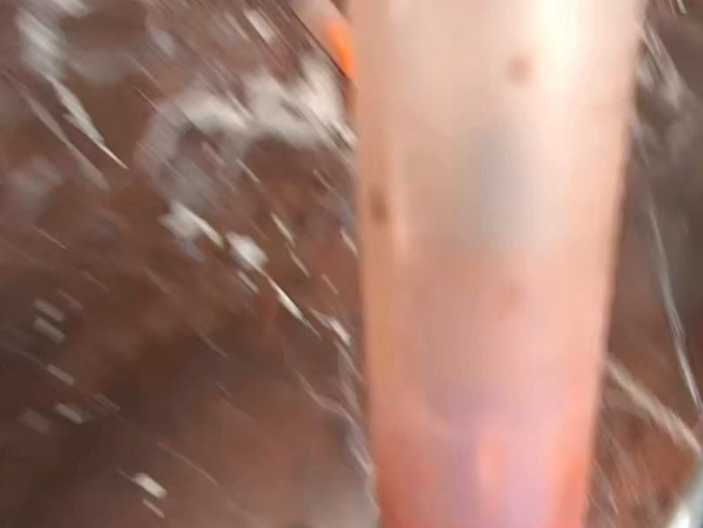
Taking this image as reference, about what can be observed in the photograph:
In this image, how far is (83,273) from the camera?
0.232m

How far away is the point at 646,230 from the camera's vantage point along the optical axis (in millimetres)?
303

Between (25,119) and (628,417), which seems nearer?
(25,119)

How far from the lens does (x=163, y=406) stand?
22.8 centimetres

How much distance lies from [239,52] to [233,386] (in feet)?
0.425

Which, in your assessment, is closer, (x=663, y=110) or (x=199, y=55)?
(x=199, y=55)

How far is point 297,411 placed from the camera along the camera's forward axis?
23.8cm

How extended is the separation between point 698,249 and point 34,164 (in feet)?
1.042

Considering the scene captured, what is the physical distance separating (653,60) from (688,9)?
59 mm

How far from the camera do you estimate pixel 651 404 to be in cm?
27.8

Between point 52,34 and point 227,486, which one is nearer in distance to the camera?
point 227,486

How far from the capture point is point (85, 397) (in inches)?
8.78

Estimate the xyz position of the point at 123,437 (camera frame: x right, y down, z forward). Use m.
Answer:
(-0.074, 0.055, 0.223)

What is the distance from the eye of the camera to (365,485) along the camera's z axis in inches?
9.34

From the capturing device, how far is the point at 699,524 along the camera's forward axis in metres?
0.271

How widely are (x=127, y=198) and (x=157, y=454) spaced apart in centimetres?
8.7

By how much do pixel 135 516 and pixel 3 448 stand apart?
0.044 meters

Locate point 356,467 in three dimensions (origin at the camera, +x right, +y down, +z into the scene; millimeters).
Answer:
(4, 74, 238)

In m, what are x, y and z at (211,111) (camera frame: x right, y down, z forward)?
(-0.053, -0.058, 0.256)

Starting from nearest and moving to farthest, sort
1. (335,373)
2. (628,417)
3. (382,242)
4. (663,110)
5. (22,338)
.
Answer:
(382,242)
(22,338)
(335,373)
(628,417)
(663,110)

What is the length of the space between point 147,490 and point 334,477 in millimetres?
63

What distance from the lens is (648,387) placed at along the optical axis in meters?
0.281

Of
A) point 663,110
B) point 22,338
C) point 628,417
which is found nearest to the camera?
point 22,338
